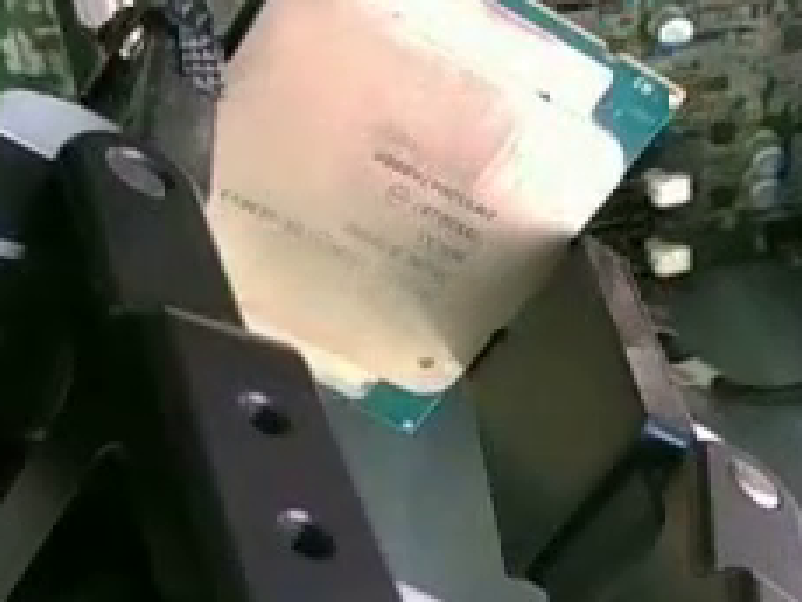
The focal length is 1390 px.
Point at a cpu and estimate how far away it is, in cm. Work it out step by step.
Location: (436, 148)
Edge pixels: (225, 68), (553, 264)
Size in the image = √((553 - 225)² + (264 - 68)²) = 382 px
Real size ≈ 4.3 cm
Distance from the camera = focal length · real size / size in the image = 1390 · 4.3 / 382 = 15.6 cm
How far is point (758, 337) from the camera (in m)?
0.344
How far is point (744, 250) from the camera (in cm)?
37.0
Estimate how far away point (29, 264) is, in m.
0.109
